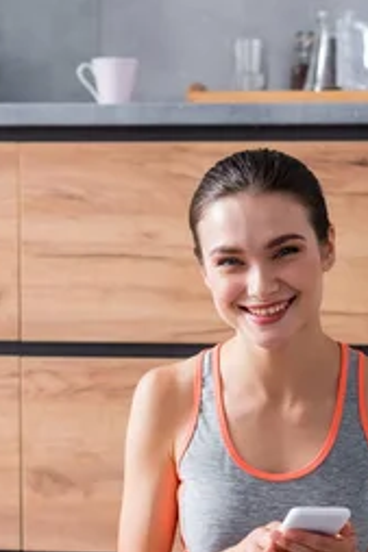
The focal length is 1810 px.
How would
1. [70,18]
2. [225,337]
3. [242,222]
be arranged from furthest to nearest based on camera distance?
[70,18]
[225,337]
[242,222]

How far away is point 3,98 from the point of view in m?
4.21

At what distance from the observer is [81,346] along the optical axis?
3.33 metres

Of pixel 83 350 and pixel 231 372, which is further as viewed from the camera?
pixel 83 350

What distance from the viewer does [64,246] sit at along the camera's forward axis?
331cm

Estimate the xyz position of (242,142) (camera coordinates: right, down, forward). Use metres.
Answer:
(0.11, -0.24, 3.26)

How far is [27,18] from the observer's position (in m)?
4.19

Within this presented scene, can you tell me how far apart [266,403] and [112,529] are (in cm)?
130

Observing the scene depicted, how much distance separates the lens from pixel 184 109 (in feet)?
10.6

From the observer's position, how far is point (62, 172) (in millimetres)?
3306

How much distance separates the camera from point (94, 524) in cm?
332

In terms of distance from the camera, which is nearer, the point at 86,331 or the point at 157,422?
the point at 157,422

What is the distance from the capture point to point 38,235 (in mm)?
3315

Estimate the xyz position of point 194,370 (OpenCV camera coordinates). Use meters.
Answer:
(0.01, 0.11, 2.14)

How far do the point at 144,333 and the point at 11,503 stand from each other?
40 cm

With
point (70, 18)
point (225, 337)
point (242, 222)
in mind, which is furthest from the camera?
point (70, 18)

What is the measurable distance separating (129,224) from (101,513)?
0.53 meters

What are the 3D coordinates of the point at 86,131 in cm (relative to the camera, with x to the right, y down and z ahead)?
(-18, -26, 330)

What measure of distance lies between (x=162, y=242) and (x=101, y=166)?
0.18 meters

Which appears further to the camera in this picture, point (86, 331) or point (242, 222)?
point (86, 331)

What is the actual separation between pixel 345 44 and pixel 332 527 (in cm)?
235

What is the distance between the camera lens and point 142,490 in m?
2.09

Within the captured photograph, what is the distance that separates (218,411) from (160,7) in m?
2.21
